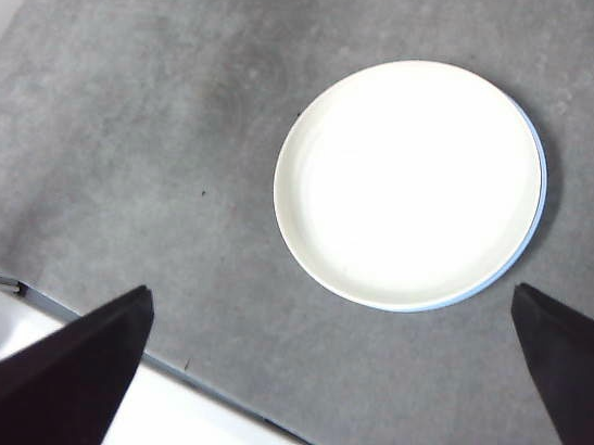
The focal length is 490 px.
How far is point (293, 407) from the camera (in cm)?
37.5
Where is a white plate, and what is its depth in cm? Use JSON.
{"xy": [409, 183], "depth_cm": 39.6}
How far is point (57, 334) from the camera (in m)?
0.096
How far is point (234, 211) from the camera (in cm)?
45.7
